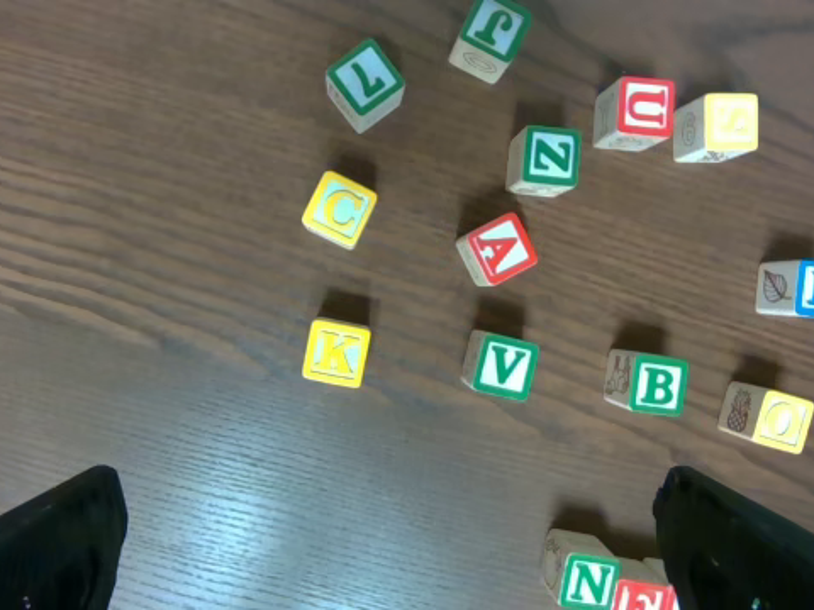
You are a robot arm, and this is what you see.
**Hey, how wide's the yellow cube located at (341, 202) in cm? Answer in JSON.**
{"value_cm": 2.9}

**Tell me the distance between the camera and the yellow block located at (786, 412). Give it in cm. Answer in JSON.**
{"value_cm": 29.5}

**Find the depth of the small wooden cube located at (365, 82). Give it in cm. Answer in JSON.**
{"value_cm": 27.6}

